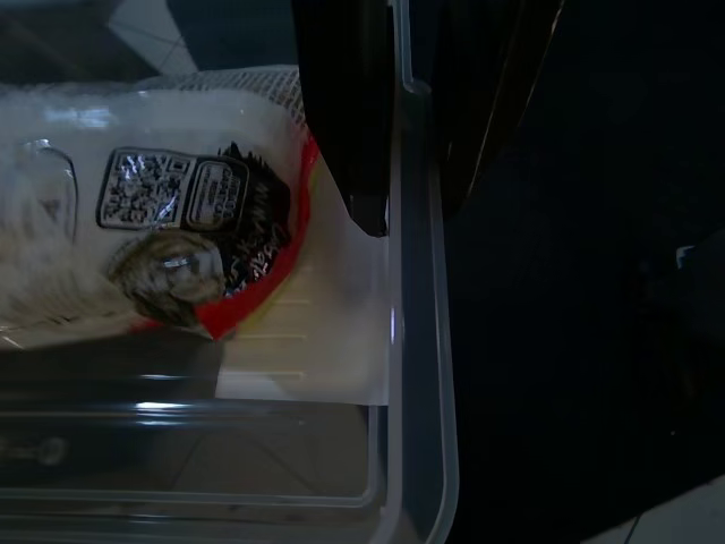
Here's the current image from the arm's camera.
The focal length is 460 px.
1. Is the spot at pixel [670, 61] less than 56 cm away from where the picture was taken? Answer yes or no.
No
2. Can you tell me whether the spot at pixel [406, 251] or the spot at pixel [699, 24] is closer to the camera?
The spot at pixel [406, 251]
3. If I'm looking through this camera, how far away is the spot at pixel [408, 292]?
Approx. 7.9 cm
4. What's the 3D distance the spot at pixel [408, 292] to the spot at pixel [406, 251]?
Approx. 0.7 cm
